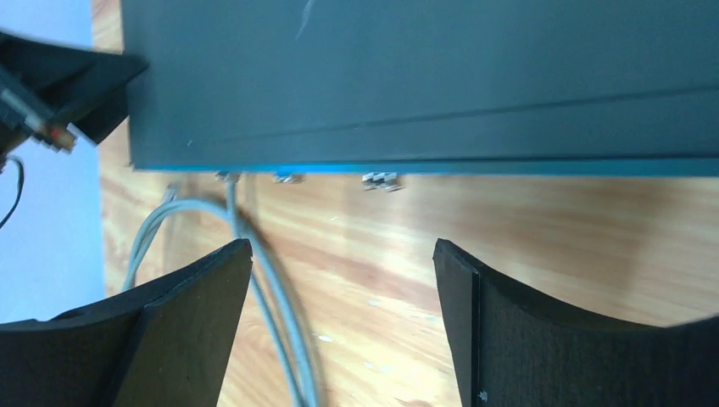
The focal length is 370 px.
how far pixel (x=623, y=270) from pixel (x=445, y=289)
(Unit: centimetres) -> 6.6 cm
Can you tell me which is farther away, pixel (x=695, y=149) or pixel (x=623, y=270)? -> pixel (x=623, y=270)
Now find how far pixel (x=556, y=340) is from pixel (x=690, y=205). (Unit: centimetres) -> 10.0 cm
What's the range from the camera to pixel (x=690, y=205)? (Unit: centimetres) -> 11.9 cm
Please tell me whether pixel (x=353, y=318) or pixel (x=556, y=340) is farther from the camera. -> pixel (x=353, y=318)
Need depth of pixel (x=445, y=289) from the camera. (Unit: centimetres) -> 13.3 cm
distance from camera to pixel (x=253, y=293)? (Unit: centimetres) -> 29.6 cm
